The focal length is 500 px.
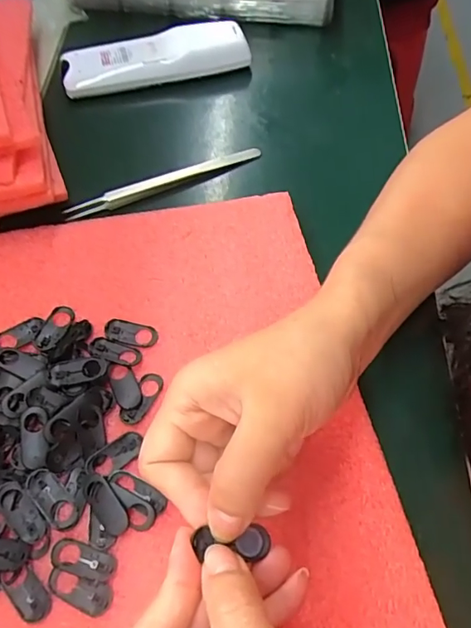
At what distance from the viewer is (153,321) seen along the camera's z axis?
30.2cm

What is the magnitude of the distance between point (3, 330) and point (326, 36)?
1.286 ft

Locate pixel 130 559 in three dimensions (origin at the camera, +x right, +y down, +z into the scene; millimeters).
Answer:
(-50, 118, 238)

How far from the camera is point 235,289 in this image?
31.5cm

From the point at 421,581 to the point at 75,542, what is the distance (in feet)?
0.543

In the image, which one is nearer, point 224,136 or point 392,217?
point 392,217

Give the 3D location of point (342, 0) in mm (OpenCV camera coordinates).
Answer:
(107, -312, 493)

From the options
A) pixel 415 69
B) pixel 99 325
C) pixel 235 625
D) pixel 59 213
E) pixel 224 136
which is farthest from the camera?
pixel 415 69

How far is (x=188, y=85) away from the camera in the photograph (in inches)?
17.14

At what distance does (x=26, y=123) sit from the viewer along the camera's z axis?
32.8cm

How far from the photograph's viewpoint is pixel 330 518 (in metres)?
0.248

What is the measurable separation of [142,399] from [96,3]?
40.8cm

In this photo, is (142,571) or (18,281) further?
(18,281)

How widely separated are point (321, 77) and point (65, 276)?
0.975ft

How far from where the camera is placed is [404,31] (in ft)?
3.605

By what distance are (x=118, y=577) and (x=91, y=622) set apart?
2.1 cm

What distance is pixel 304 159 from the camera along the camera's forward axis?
394mm

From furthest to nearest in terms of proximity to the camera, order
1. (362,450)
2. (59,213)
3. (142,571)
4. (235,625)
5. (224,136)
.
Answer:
(224,136), (59,213), (362,450), (142,571), (235,625)

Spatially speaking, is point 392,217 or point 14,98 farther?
point 14,98

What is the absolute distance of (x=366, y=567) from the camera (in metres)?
0.237

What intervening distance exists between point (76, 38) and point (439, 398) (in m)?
0.460

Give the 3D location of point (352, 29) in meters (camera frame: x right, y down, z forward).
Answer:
(0.113, -0.277, 0.483)

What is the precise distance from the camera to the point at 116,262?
1.064 ft
